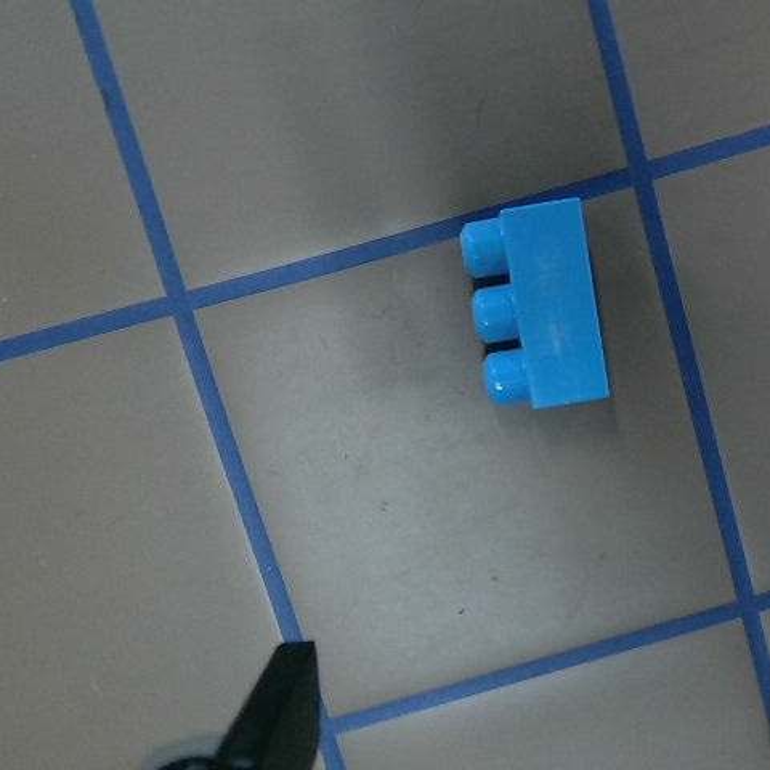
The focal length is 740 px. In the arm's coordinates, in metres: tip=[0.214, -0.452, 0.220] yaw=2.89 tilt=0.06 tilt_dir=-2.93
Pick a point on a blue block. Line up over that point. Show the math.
Blue block: pixel (546, 312)
Going straight down, the gripper lands at: (493, 461)
Offset right in the picture: about 0.024 m
Offset up in the picture: about 0.078 m
Picture right, in the arm's axes = (cos(yaw), sin(yaw)) = (cos(2.89), sin(2.89)) = (-0.969, 0.249)
Picture up, in the arm's axes = (-sin(yaw), cos(yaw)) = (-0.249, -0.969)
Move = offset right * picture right + offset up * picture up = 0.024 * (-0.969, 0.249) + 0.078 * (-0.249, -0.969) = (-0.043, -0.070) m
Target = tip + move = (0.214, -0.452) + (-0.043, -0.070) = (0.171, -0.522) m
Length of the move = sqrt((-0.043)^2 + (-0.070)^2) = 0.082 m
Already lined up (within 0.02 m)? 0.082 >= 0.02, so no
